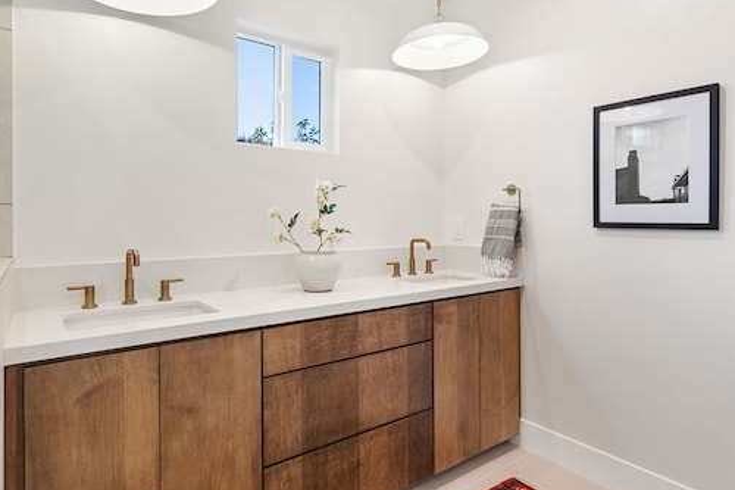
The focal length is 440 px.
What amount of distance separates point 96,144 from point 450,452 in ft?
6.75

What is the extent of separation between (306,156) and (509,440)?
1919 millimetres

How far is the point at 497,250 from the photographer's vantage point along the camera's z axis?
2412 mm

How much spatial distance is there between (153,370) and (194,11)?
1.32m

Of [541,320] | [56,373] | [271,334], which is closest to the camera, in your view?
[56,373]

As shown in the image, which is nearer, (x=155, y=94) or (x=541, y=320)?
(x=155, y=94)

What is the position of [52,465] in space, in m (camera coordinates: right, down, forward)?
(-0.85, 0.59, 1.18)

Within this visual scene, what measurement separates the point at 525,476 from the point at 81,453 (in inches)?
75.8

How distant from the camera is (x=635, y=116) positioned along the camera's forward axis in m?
1.95

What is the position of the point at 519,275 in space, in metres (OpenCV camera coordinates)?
(0.83, 0.17, 2.46)

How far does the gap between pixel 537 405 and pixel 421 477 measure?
80 cm

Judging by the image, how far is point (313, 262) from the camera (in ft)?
6.51

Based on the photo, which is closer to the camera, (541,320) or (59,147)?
(59,147)

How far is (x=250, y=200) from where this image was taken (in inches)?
83.4

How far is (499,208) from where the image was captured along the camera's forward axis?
96.9 inches

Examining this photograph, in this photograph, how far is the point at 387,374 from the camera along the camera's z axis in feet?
6.14

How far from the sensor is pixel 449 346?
2090mm

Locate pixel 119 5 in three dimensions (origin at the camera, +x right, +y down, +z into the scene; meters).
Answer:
(-0.93, -0.89, 1.58)

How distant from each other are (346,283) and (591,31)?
5.60ft

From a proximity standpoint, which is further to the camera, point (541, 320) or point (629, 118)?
point (541, 320)

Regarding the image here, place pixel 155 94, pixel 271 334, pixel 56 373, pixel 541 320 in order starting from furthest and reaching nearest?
pixel 541 320 → pixel 155 94 → pixel 271 334 → pixel 56 373

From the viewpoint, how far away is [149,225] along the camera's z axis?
184 centimetres

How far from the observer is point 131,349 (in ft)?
4.25
